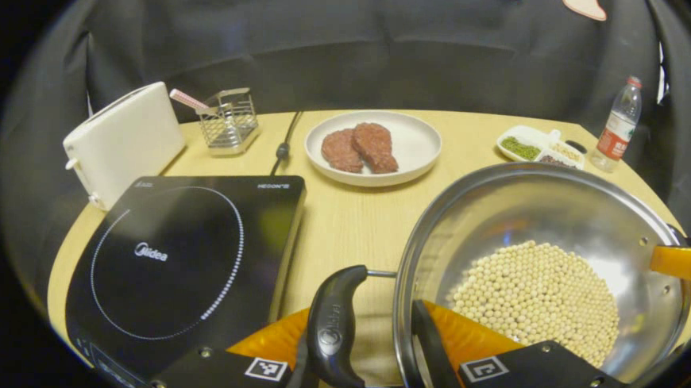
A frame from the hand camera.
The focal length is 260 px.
> Could you figure out which of the surface at (577, 186) and the surface at (248, 13) is farther away?
[A] the surface at (248, 13)
[B] the surface at (577, 186)
[A] the surface at (248, 13)
> Please give distance of the surface at (377, 171) from the surface at (503, 293).
[A] 43.5 centimeters
[B] 13.8 centimeters
[C] 24.5 centimeters
[D] 7.8 centimeters
[C] 24.5 centimeters
> Under 18 centimeters from the camera, the surface at (283, 355)?
[A] No
[B] Yes
[B] Yes
> Tell me the distance between the camera and the surface at (377, 171).
[A] 76.0 centimeters
[B] 162.8 centimeters
[C] 35.5 centimeters
[D] 348.8 centimeters
[C] 35.5 centimeters
> So how far is the surface at (478, 220) from the surface at (283, 355)?
[A] 37.8 centimeters
[B] 9.1 centimeters
[C] 18.6 centimeters
[C] 18.6 centimeters
> I'd like the distance from the camera to the surface at (232, 324).
[A] 21.5 centimeters
[B] 15.1 centimeters
[B] 15.1 centimeters
